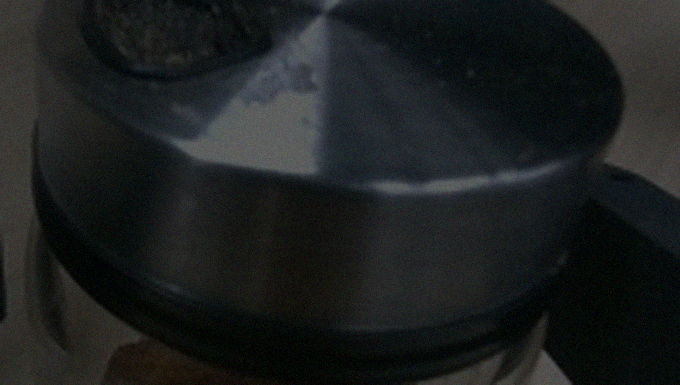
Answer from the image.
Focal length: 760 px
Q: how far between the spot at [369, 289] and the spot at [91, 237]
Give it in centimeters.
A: 2.3 centimetres
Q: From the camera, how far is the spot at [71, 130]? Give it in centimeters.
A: 6.1 centimetres
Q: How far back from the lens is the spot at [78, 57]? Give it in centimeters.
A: 6.0 centimetres
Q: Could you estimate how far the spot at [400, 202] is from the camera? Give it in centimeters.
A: 5.5 centimetres
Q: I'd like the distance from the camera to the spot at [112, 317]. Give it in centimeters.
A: 6.3 centimetres
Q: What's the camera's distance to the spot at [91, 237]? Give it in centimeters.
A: 6.1 centimetres
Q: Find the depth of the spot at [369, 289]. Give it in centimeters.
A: 5.9 centimetres
